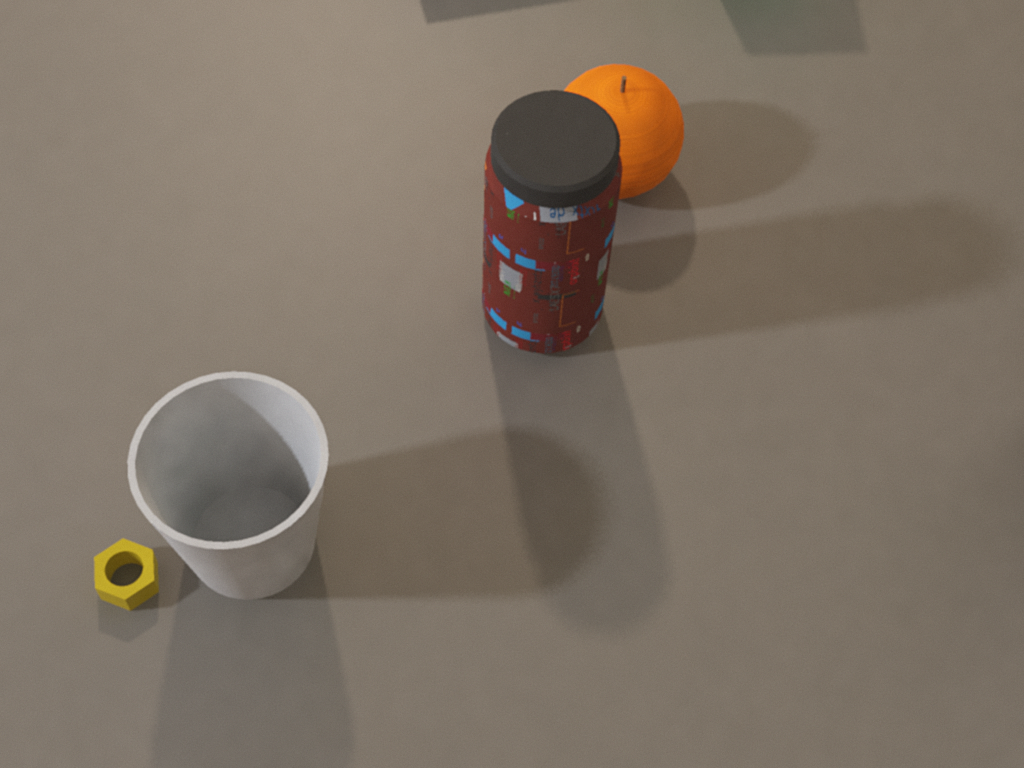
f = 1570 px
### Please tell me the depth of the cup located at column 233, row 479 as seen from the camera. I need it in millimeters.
719 millimetres

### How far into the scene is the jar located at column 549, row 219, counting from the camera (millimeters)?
670 millimetres

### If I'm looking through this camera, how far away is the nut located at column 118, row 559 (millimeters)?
703 millimetres

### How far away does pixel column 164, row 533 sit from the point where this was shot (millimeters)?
629 millimetres

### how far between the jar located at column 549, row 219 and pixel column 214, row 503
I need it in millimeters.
204 millimetres

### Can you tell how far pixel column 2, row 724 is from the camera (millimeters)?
672 millimetres

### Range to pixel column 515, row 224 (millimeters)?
679 millimetres

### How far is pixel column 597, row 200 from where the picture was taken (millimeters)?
673 millimetres

